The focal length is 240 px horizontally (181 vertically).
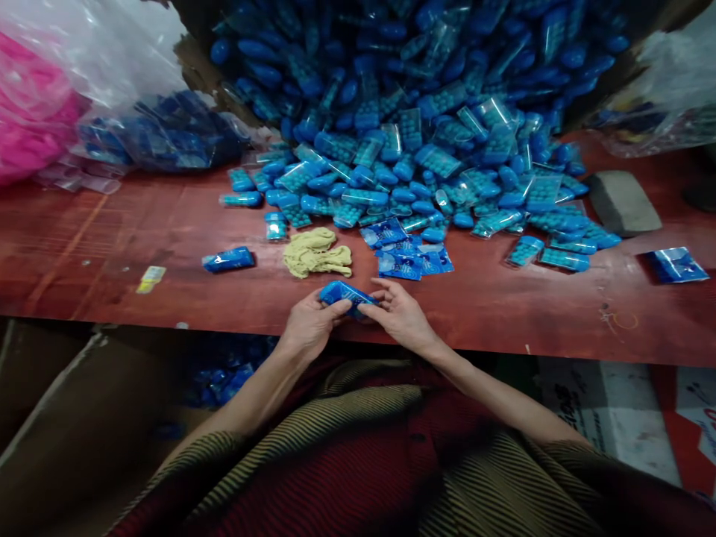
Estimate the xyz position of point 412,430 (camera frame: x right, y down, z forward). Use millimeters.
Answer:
(52, 201, 217)

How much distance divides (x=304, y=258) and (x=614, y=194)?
1.712ft

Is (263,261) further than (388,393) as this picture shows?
Yes

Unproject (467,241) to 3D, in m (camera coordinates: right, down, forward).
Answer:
(0.185, -0.060, 0.387)

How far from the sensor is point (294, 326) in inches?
10.59

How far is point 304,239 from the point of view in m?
0.385

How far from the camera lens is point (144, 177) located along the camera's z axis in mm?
498

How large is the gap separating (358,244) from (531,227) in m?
0.299

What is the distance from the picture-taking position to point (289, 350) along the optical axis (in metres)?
0.252

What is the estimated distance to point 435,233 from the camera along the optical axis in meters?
0.385

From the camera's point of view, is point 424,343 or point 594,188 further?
point 594,188

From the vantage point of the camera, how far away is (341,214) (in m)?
0.386

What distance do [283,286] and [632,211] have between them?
1.892 feet

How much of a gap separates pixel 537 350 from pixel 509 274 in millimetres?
150

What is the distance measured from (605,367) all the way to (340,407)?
0.898 m

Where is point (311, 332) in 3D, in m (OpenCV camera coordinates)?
(-0.050, 0.092, 0.259)

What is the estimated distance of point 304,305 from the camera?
0.967 feet

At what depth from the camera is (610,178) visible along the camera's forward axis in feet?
1.220

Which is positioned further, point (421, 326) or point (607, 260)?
point (607, 260)

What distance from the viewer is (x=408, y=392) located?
281 millimetres

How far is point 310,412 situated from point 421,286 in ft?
0.810
